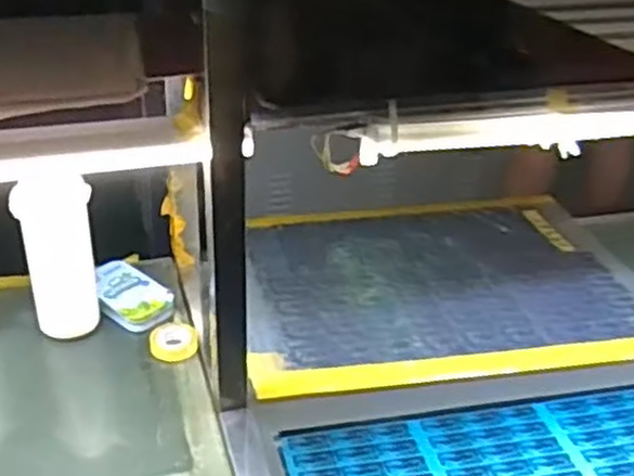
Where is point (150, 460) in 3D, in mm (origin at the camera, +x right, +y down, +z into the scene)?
(-148, 198, 686)

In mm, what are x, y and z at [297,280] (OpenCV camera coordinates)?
(-24, 51, 950)

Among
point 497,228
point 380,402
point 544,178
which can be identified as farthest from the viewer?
point 544,178

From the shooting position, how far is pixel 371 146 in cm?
63.7

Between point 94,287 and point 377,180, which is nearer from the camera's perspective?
point 94,287

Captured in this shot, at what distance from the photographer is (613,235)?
1010mm

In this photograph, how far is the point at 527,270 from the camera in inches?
39.84

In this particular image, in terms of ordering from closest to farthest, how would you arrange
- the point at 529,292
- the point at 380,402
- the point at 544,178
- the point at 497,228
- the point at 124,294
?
1. the point at 380,402
2. the point at 124,294
3. the point at 529,292
4. the point at 497,228
5. the point at 544,178

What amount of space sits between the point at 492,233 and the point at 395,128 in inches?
20.37

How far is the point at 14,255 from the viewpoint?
790 millimetres

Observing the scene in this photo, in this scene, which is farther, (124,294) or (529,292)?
(529,292)

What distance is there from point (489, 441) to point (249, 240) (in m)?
0.416

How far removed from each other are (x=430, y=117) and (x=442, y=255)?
43.5 cm

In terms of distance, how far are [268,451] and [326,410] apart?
3.14 inches

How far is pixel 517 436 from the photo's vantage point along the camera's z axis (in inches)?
28.77

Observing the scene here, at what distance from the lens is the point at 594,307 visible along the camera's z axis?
3.005 feet

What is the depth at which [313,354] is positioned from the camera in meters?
0.819

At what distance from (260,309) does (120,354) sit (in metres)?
0.163

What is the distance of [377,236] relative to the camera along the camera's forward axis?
1088 millimetres

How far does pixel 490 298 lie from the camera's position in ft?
3.096

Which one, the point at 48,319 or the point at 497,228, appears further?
the point at 497,228

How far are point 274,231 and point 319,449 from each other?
1.347 feet

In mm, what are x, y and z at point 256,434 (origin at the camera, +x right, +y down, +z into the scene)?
(-55, 178, 710)
